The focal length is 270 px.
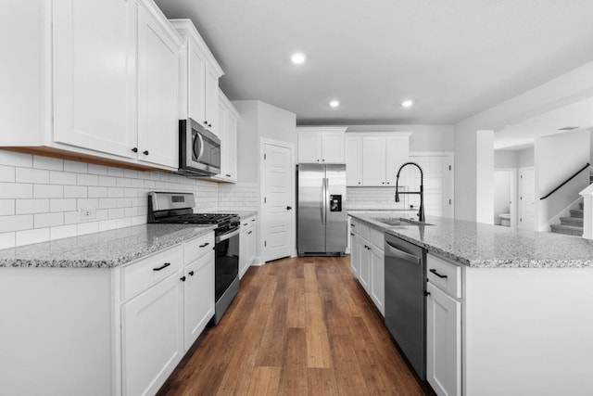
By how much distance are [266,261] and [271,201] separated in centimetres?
98

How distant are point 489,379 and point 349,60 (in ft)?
9.96

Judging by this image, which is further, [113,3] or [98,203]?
[98,203]

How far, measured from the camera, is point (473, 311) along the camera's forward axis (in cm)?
114

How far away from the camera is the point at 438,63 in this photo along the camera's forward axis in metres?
3.17

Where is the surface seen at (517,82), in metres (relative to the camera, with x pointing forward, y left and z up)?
(3.68, -2.96, 1.55)

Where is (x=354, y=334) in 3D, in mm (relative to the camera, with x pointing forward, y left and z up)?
(2178, -459, -1079)

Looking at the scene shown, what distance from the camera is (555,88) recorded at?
3.57 meters

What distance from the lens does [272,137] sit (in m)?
4.60

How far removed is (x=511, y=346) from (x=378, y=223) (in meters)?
1.30

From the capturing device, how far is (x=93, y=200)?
5.73 feet

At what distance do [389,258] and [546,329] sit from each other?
3.17 feet

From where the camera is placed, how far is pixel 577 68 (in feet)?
10.7

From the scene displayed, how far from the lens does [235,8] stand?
224cm

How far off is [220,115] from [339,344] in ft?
9.40

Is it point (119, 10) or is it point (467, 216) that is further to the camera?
point (467, 216)

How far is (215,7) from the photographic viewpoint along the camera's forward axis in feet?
7.30

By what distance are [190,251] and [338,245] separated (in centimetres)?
353

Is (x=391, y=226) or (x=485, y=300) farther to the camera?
(x=391, y=226)

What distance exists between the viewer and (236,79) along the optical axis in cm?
361

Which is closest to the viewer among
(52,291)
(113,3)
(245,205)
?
(52,291)

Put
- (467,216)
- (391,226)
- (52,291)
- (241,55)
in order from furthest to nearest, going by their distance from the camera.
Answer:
(467,216)
(241,55)
(391,226)
(52,291)

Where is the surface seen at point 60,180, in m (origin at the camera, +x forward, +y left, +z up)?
(1.51, 1.30, 0.10)
